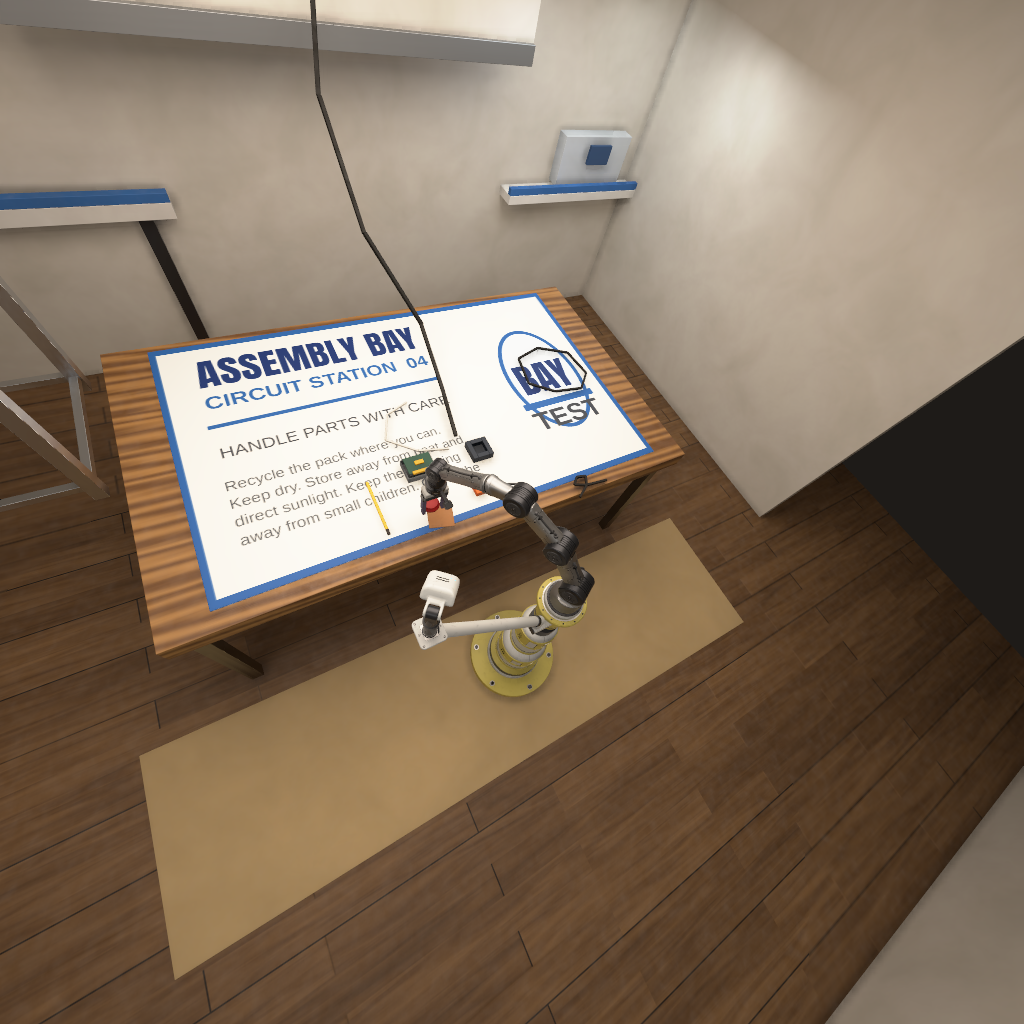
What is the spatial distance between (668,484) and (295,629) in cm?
240.9

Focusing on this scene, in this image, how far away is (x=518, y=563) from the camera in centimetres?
248.5

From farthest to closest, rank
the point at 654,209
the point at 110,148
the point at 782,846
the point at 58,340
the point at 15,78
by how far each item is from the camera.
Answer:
1. the point at 654,209
2. the point at 58,340
3. the point at 782,846
4. the point at 110,148
5. the point at 15,78

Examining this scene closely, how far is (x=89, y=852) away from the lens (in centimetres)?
158.9

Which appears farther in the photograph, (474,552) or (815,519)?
(815,519)

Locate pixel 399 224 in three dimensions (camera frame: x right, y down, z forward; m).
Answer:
(-0.672, -1.717, 2.616)

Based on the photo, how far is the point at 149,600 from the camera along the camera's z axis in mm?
1303

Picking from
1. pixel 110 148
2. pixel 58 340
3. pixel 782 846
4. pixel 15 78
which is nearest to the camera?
pixel 15 78

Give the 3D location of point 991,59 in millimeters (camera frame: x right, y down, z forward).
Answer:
(1726, -1629, 1577)

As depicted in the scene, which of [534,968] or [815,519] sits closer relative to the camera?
[534,968]

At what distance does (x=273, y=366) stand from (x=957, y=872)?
3897 mm

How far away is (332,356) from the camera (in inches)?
74.43

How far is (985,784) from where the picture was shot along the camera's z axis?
94.99 inches

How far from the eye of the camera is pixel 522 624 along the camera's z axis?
4.152 feet

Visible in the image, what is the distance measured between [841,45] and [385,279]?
2509mm

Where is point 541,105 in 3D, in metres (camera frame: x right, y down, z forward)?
(0.164, -2.262, 2.438)

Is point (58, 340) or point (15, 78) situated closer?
point (15, 78)

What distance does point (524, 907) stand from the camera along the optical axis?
1762 mm

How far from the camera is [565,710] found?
7.052 feet

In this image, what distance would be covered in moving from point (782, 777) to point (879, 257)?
2543 millimetres

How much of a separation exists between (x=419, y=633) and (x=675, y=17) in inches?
136.47

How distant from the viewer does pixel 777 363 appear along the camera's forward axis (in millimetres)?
2578

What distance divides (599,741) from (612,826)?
33.8 centimetres
